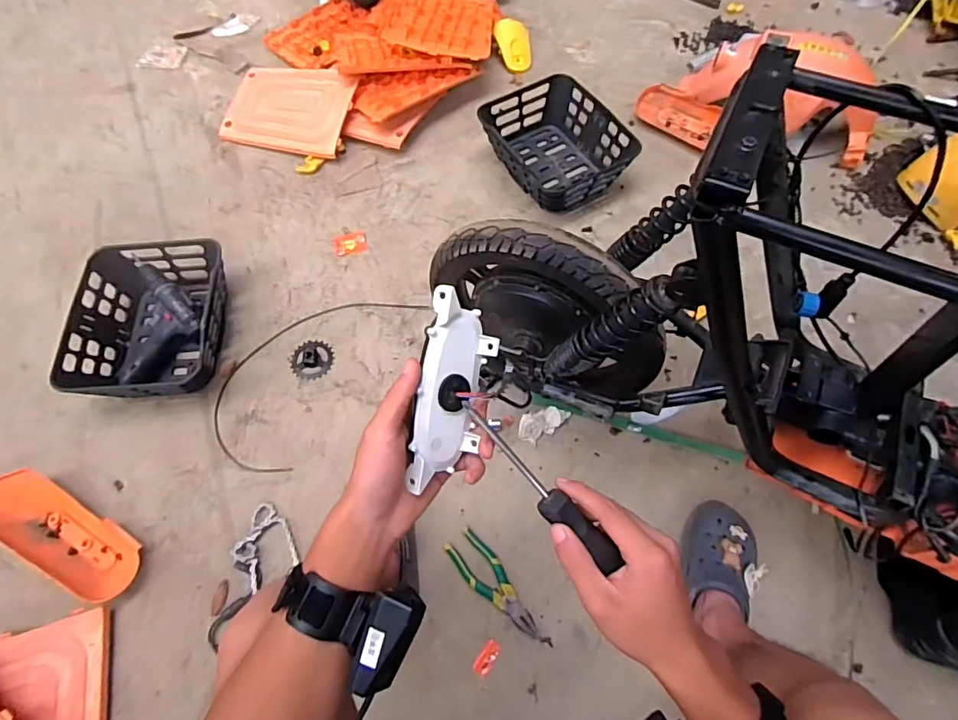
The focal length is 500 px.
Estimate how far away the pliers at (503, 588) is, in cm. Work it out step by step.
Opposite edges: (464, 531), (549, 645)
Real size across the view ~ 23.2 cm
Size in pixels = sqrt((549 - 464)**2 + (645 - 531)**2) = 142 px
Distance from the camera = focal length * real size / size in pixels = 500 * 23.2 / 142 = 81.7 cm
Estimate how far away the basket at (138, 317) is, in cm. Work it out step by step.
Opposite edges: (67, 317), (227, 317)
Real size across the view ~ 32.0 cm
Size in pixels = 227 - 67 = 160 px
Distance from the camera = focal length * real size / size in pixels = 500 * 32.0 / 160 = 100.0 cm
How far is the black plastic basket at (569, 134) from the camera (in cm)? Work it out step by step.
Opposite edges: (502, 95), (601, 196)
Real size across the view ~ 33.7 cm
Size in pixels = sqrt((601 - 502)**2 + (196 - 95)**2) = 141 px
Distance from the camera = focal length * real size / size in pixels = 500 * 33.7 / 141 = 119.5 cm
